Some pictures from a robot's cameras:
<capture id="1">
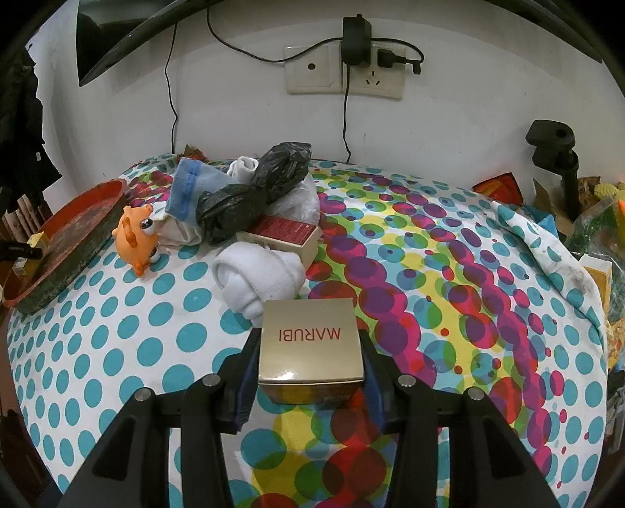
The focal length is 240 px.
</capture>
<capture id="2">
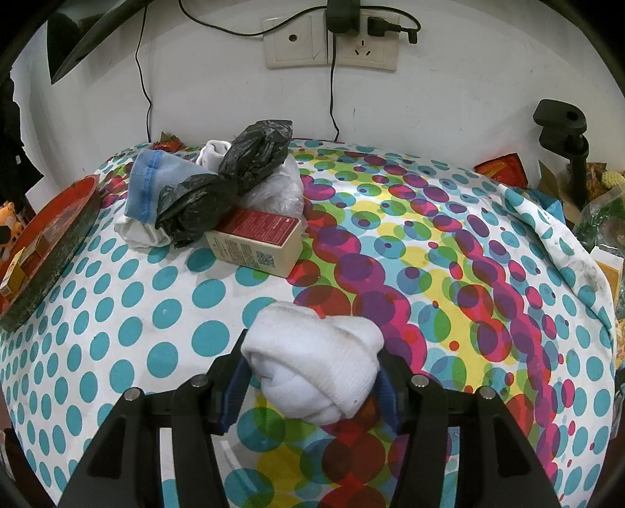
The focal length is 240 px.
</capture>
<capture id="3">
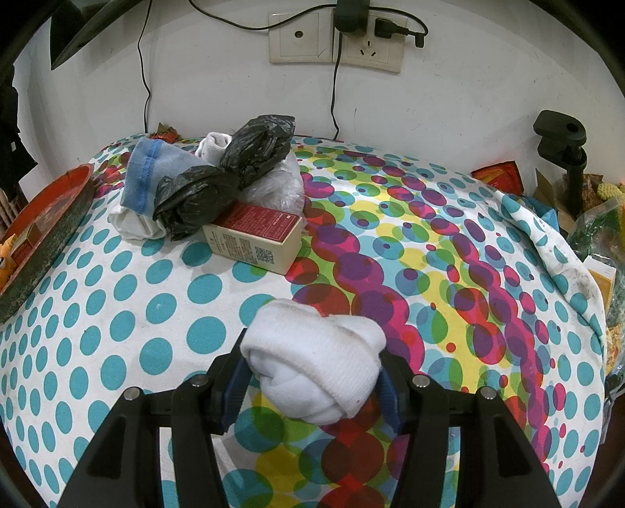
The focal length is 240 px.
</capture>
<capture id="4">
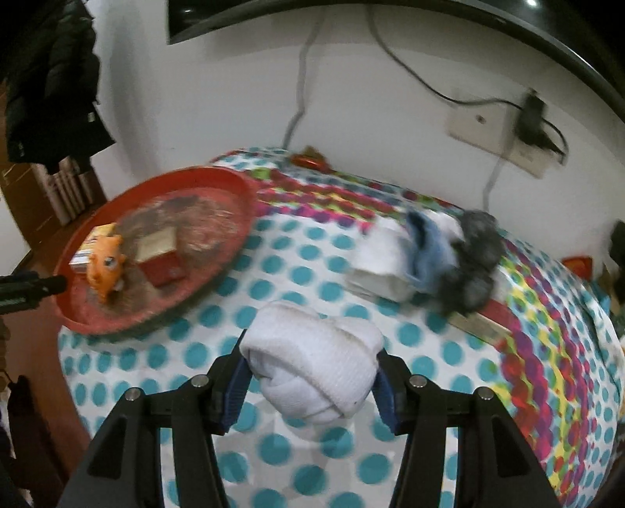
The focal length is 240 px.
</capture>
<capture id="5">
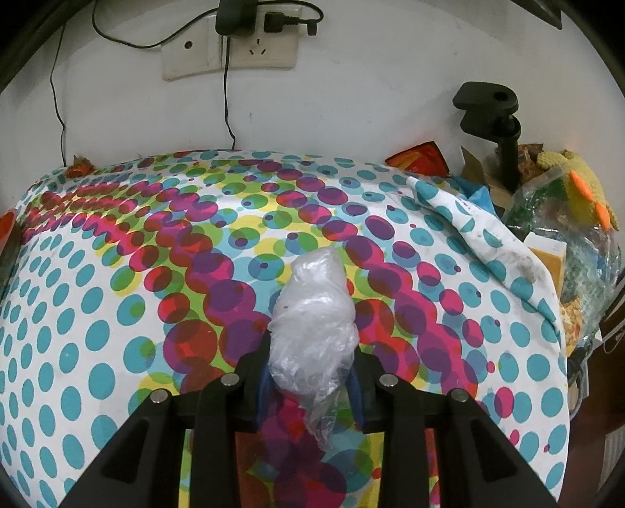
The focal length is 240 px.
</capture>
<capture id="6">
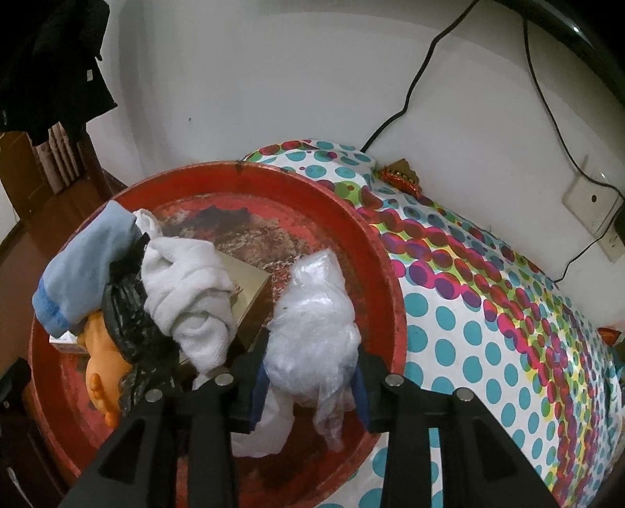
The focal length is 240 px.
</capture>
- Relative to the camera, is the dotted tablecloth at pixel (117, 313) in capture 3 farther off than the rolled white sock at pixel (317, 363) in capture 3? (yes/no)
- Yes
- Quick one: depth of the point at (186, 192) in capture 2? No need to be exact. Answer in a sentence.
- As far as I can tell, the point at (186, 192) in capture 2 is 5 inches from the camera.
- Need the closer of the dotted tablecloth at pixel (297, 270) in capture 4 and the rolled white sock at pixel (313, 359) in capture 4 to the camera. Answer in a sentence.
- The nearer to the camera, of the dotted tablecloth at pixel (297, 270) in capture 4 and the rolled white sock at pixel (313, 359) in capture 4, is the rolled white sock.
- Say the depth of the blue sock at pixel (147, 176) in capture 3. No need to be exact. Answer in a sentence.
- The blue sock at pixel (147, 176) in capture 3 sits 5 inches from the camera.
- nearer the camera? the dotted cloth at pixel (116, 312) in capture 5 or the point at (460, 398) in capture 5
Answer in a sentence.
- Between the dotted cloth at pixel (116, 312) in capture 5 and the point at (460, 398) in capture 5, the one more in the foreground is the point at (460, 398) in capture 5.
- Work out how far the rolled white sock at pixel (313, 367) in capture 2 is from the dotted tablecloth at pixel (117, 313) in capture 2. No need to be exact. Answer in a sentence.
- The rolled white sock at pixel (313, 367) in capture 2 and the dotted tablecloth at pixel (117, 313) in capture 2 sit about 7 inches from each other.
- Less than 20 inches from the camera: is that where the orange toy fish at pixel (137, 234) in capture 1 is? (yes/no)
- Yes
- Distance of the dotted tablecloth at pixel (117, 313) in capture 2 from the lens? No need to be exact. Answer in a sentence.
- As far as I can tell, the dotted tablecloth at pixel (117, 313) in capture 2 is 6 inches from the camera.
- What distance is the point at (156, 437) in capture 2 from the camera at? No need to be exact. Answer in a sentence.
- From the lens, the point at (156, 437) in capture 2 is about 2 inches away.
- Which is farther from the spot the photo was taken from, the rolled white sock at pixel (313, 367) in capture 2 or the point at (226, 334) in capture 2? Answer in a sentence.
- Given the rolled white sock at pixel (313, 367) in capture 2 and the point at (226, 334) in capture 2, the farther one from the lens is the point at (226, 334) in capture 2.
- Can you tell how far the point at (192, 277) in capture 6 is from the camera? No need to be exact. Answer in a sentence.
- The distance between the lens and the point at (192, 277) in capture 6 is 4 inches.
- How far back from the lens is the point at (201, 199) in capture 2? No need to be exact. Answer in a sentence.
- The scene depth at the point at (201, 199) in capture 2 is 5 inches.
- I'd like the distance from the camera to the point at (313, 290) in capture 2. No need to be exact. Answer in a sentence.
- The scene depth at the point at (313, 290) in capture 2 is 6 inches.
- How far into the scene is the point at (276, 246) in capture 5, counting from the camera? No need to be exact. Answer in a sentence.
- The distance from the camera to the point at (276, 246) in capture 5 comes out to 7 inches.
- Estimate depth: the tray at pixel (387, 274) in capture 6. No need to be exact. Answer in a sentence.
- The estimated depth of the tray at pixel (387, 274) in capture 6 from the camera is 7 inches.
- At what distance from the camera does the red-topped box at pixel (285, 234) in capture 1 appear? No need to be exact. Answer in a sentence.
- The red-topped box at pixel (285, 234) in capture 1 appears at a camera distance of 7 inches.
